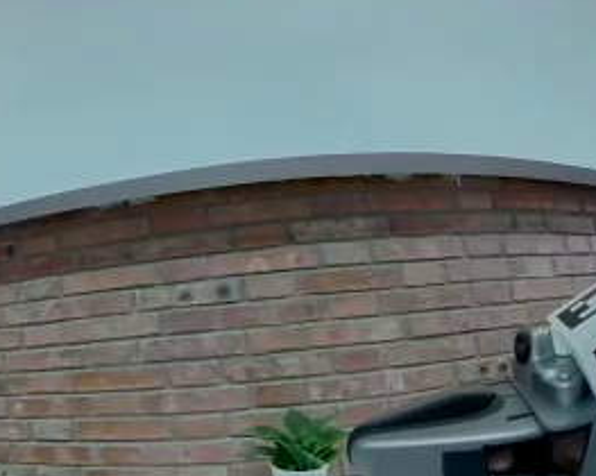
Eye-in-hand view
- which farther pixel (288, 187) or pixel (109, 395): pixel (288, 187)
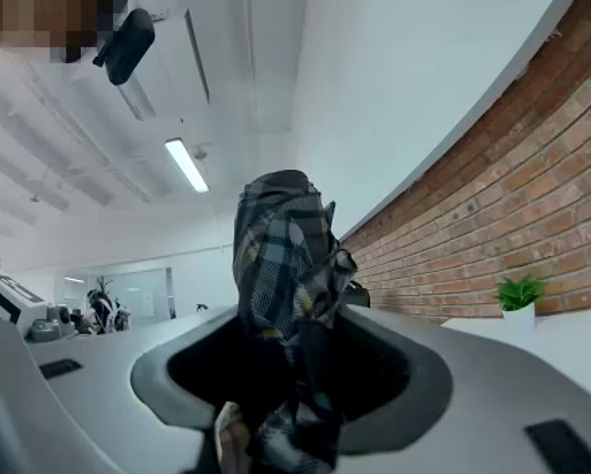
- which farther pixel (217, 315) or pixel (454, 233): pixel (454, 233)
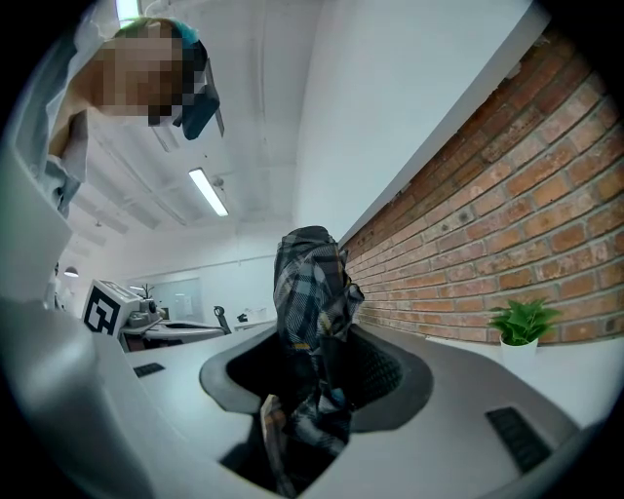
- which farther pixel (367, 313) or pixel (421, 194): pixel (367, 313)
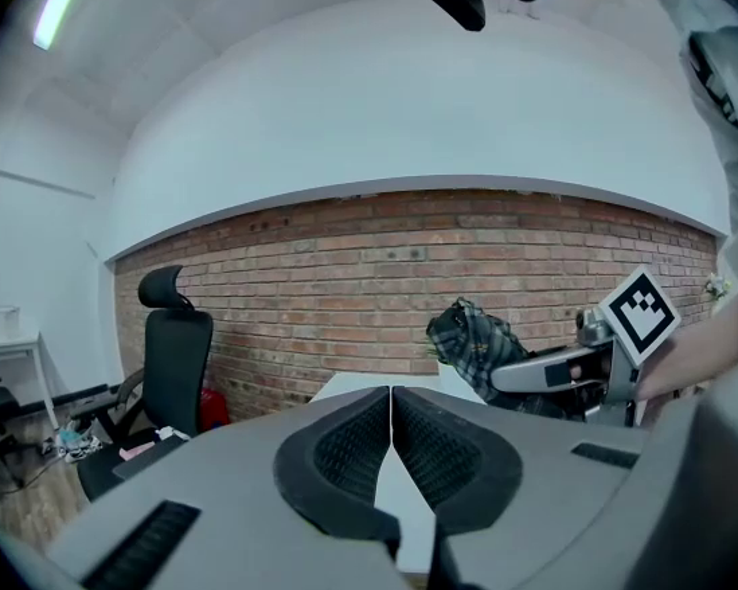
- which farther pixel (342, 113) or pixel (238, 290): pixel (238, 290)
